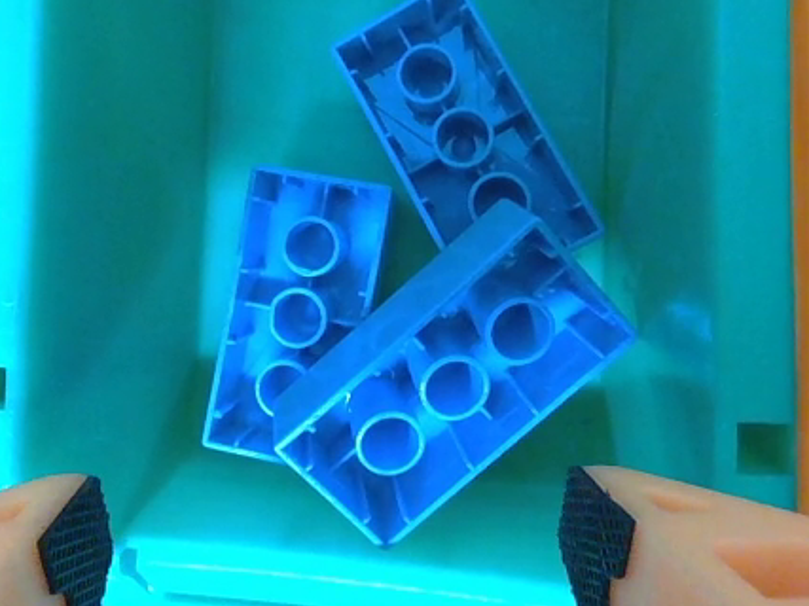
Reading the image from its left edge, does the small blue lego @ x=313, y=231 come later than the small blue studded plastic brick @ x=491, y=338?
No.
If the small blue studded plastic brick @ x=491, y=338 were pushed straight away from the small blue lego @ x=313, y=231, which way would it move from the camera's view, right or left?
Right.
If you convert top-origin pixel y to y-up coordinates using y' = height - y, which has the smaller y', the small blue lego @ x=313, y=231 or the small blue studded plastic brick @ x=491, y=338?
The small blue studded plastic brick.
